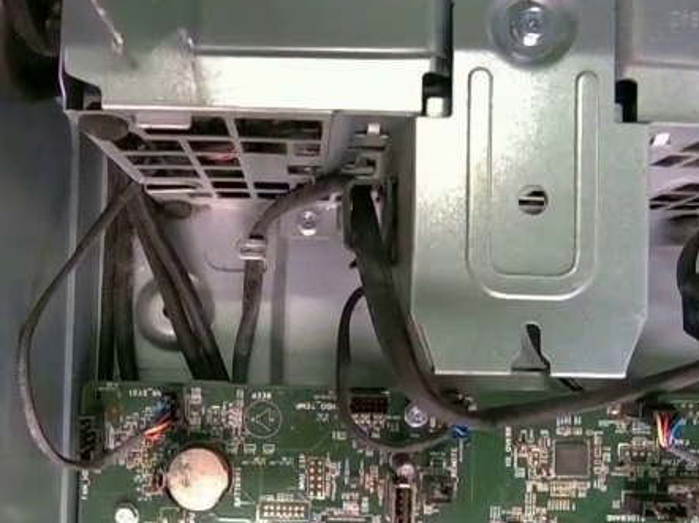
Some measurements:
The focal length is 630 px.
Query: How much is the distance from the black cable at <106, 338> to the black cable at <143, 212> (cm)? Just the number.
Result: 4.7
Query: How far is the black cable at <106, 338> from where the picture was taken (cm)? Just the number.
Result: 22.0
